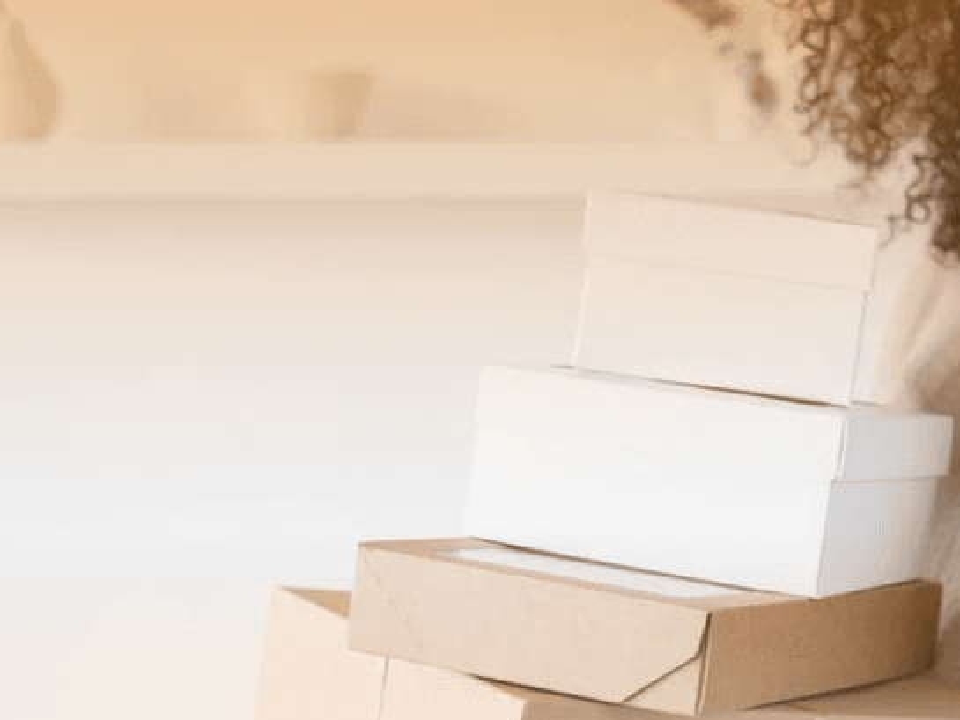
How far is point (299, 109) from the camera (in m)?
1.783
